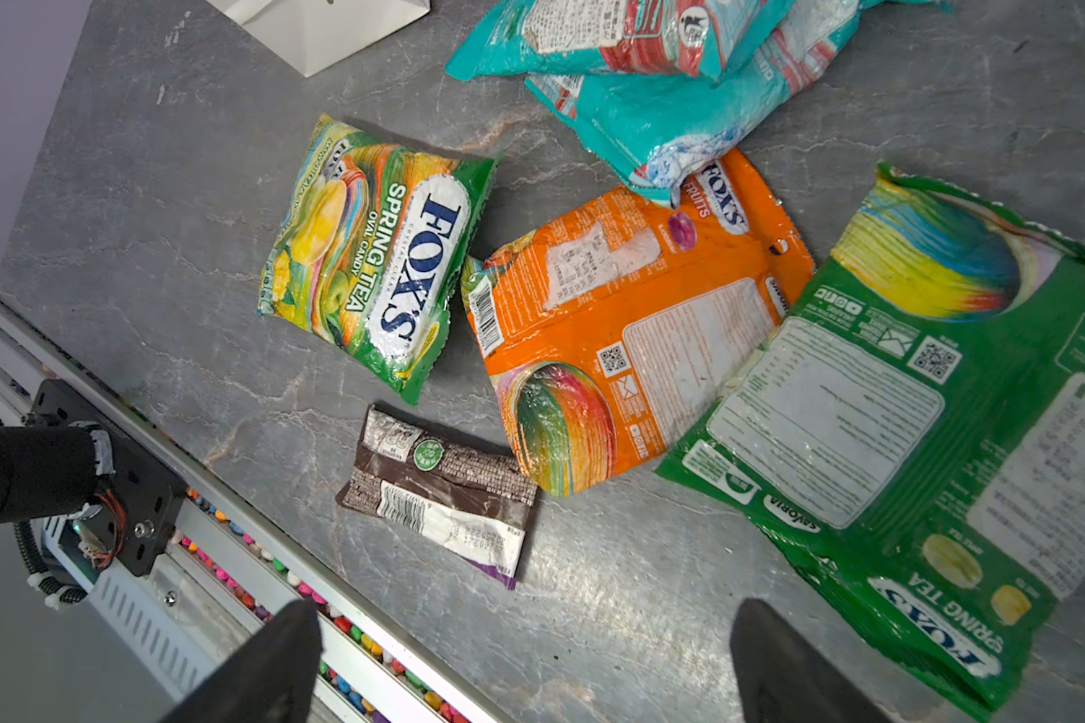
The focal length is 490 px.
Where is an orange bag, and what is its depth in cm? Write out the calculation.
Location: (625, 307)
Edges: (495, 388), (804, 245)
Size in pixels = sqrt((804 - 495)**2 + (388 - 245)**2) = 340 px
Physical size ~ 15.2 cm
Distance = focal length * physical size / size in pixels = 490 * 15.2 / 340 = 21.9 cm
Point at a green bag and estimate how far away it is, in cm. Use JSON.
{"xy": [943, 433], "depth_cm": 16.5}
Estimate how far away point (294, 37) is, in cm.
32.4
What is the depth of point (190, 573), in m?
0.34
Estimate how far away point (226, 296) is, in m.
0.36
